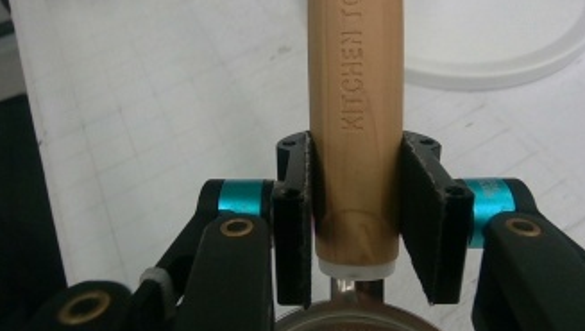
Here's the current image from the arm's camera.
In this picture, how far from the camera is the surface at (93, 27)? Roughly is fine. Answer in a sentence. Along the camera's viewing axis, the surface at (93, 27) is 29 centimeters out.
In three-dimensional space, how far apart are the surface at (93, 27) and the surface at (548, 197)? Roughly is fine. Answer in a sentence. In the real scene, the surface at (93, 27) and the surface at (548, 197) are separated by 32 centimeters, point to point.
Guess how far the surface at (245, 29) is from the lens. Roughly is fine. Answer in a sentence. The z-distance from the camera to the surface at (245, 29) is 27 centimeters.
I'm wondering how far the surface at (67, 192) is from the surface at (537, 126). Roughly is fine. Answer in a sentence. The actual distance between the surface at (537, 126) and the surface at (67, 192) is close to 27 centimeters.
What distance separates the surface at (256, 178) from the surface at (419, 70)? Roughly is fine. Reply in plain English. Straight-line distance, the surface at (256, 178) to the surface at (419, 70): 11 centimeters.
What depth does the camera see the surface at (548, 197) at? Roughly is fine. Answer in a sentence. From the viewpoint of this photo, the surface at (548, 197) is 19 centimeters away.
